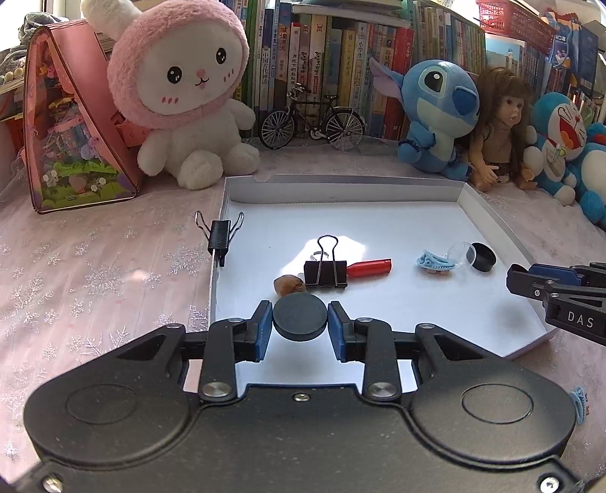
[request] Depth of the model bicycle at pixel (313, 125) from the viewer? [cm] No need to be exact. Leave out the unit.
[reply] 45
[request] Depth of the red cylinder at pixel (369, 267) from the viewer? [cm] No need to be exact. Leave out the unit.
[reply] 23
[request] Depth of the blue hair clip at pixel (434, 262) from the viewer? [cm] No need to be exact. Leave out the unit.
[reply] 23
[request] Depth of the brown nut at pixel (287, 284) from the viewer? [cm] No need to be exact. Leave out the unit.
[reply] 20
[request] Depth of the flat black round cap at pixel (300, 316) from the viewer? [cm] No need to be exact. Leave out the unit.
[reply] 15
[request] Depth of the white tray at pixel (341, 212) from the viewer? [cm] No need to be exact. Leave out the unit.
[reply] 30
